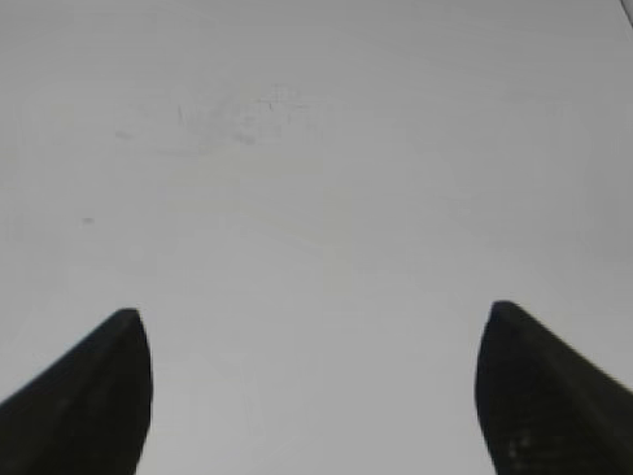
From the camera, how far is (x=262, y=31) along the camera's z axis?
52.1cm

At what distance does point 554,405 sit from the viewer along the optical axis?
0.092 m

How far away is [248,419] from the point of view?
331 millimetres

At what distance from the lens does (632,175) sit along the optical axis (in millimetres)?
446

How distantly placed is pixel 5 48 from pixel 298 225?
276 mm

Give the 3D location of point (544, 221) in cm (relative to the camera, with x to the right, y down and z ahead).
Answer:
(15.0, -1.1, 41.8)

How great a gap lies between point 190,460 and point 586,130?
35.8 cm

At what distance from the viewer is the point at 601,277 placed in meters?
0.394

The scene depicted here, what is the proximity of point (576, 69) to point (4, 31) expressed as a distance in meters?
0.454

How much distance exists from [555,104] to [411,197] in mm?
155

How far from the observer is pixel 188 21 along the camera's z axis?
0.523 metres

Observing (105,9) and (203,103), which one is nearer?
(203,103)

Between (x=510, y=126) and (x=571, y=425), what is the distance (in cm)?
41.2

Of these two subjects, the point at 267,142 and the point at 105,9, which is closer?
the point at 267,142

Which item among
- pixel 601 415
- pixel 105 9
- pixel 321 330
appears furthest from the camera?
pixel 105 9

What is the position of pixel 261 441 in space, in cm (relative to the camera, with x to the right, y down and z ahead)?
(-2.8, 10.3, 32.5)

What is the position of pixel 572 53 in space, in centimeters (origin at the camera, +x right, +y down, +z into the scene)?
(21.3, -15.2, 52.6)

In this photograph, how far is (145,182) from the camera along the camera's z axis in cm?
42.0

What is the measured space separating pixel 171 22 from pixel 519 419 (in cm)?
48.9

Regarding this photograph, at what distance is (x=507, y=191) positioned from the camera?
1.418ft

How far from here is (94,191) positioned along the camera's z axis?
0.413 meters

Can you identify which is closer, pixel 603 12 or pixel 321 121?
pixel 321 121

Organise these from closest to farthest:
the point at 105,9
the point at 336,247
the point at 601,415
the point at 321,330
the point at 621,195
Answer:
the point at 601,415
the point at 321,330
the point at 336,247
the point at 621,195
the point at 105,9
